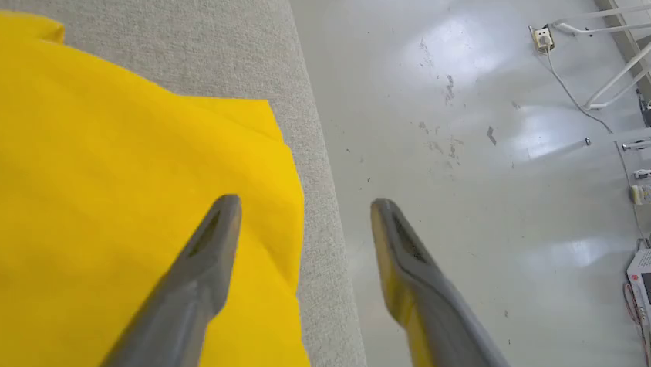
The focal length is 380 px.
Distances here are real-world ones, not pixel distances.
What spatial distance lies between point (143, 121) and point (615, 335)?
6.172 ft

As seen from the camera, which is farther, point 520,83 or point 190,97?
point 520,83

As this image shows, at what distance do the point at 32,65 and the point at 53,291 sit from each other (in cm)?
7.9

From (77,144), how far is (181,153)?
0.04 metres

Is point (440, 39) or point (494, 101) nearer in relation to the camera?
point (440, 39)

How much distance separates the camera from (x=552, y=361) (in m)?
1.15

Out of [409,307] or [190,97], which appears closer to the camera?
[409,307]

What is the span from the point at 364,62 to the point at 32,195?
2.840 ft

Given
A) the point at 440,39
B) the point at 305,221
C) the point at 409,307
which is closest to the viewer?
the point at 409,307

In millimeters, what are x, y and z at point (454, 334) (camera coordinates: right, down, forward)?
(23, 28, 72)

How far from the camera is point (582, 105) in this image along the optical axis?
185.1 cm

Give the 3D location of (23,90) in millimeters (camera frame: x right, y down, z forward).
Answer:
(-103, -31, 119)

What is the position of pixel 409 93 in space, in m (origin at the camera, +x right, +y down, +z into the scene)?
(0.217, -0.232, 1.000)

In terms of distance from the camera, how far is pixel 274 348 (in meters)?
0.19

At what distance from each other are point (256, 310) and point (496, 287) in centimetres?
100.2

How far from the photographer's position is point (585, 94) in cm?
191.8

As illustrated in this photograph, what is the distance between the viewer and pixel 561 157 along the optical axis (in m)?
1.54

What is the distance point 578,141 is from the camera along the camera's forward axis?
5.577 ft

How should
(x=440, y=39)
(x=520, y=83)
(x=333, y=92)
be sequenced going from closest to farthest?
(x=333, y=92) → (x=440, y=39) → (x=520, y=83)

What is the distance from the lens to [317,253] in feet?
0.75

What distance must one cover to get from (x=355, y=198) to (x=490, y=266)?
1.604 ft

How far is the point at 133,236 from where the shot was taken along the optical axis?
14.2 cm

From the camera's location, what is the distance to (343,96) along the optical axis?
2.755 ft
